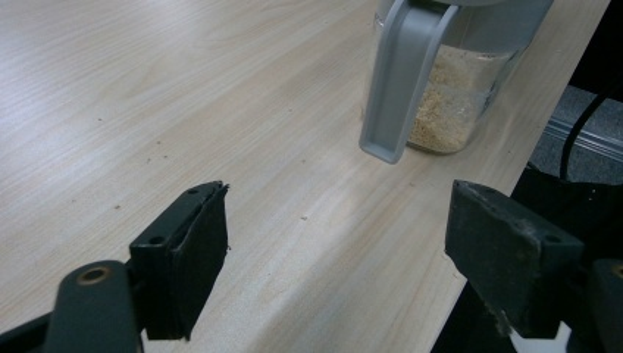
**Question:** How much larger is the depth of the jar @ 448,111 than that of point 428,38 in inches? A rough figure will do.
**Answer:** 2 in more distance.

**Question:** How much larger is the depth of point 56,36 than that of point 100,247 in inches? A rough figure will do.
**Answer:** 5 in more distance.

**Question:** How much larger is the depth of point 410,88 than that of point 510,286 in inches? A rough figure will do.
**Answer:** 2 in more distance.

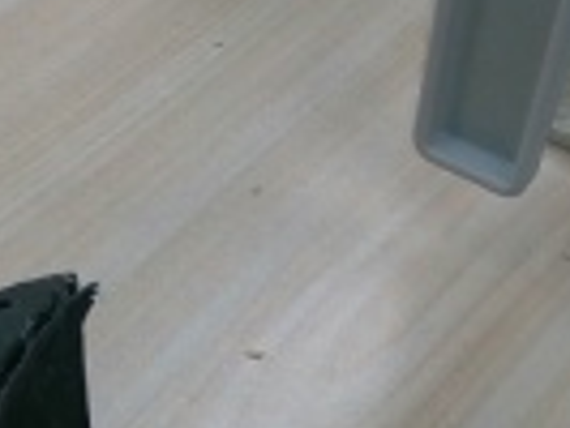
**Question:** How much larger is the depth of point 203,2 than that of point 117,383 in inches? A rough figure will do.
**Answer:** 3 in more distance.

